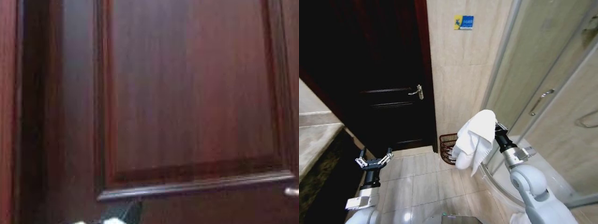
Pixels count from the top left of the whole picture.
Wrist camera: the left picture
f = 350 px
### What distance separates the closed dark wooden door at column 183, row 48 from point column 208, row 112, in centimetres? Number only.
12.5

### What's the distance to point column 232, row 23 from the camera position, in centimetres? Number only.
78.4

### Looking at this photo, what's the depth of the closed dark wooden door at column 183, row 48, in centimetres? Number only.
80.2

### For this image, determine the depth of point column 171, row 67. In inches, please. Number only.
31.6

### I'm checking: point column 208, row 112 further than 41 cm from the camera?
yes

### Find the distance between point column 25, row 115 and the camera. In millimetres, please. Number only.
762

